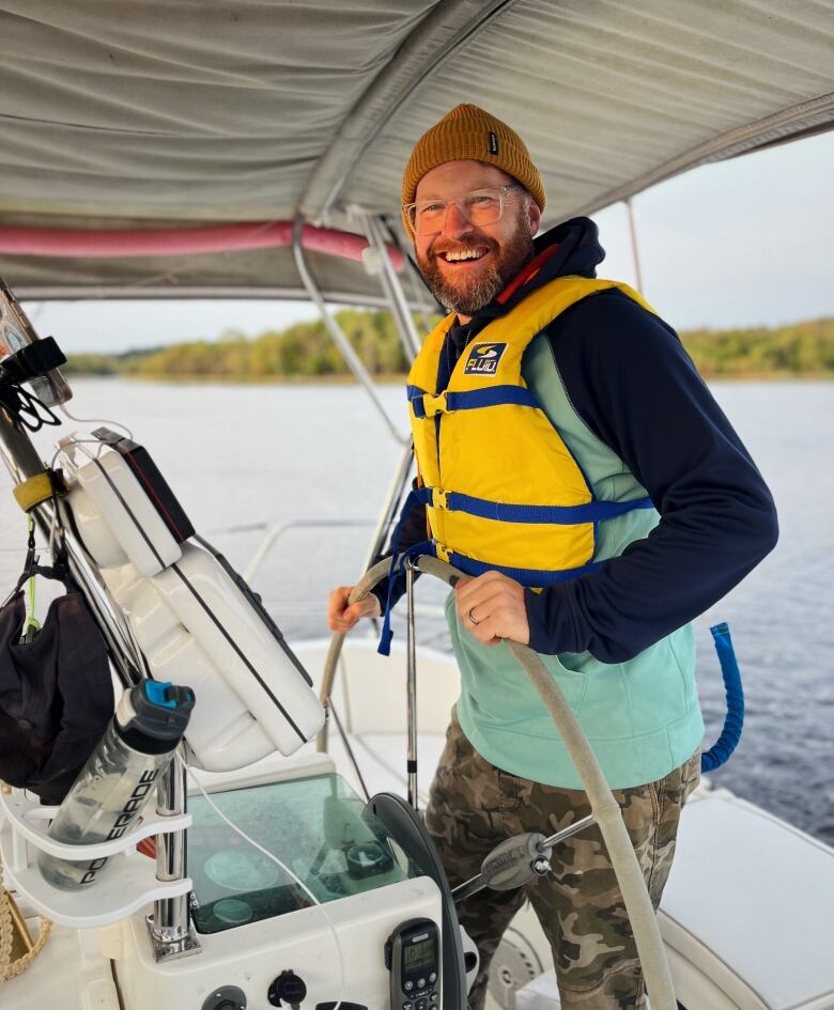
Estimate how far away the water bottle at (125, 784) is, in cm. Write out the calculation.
Endpoints: (171, 683), (55, 887)
True size ≈ 23.9 cm
Apparent size = √((171 − 55)² + (887 − 683)²) = 235 px
Focal length ≈ 900 px
Depth = focal length × true size / apparent size = 900 × 23.9 / 235 = 91.5 cm
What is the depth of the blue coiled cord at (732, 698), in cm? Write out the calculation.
Endpoints: (724, 622), (713, 771)
True size ≈ 23.9 cm
Apparent size = √((724 − 713)² + (771 − 622)²) = 149 px
Depth = focal length × true size / apparent size = 900 × 23.9 / 149 = 144.4 cm
